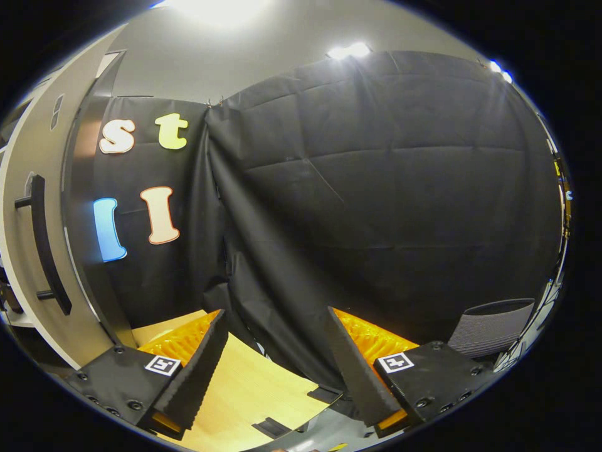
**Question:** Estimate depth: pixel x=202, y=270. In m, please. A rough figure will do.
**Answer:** 0.92

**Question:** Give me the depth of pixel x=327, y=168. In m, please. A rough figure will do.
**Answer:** 0.61

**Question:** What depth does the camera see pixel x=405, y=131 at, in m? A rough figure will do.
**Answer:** 0.48

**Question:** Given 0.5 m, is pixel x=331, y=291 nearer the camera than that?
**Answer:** nope

